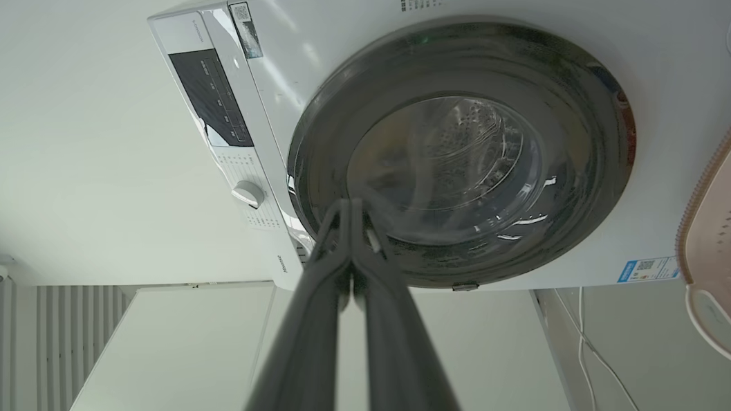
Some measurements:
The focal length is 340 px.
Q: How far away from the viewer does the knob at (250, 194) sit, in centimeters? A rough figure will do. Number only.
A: 58
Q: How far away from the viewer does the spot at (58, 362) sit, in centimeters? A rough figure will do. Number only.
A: 213
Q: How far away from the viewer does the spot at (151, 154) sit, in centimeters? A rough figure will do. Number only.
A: 124
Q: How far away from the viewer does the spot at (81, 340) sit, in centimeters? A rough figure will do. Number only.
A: 212
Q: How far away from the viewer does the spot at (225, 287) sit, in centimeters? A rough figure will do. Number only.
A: 178
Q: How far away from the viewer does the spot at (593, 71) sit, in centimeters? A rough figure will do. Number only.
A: 39
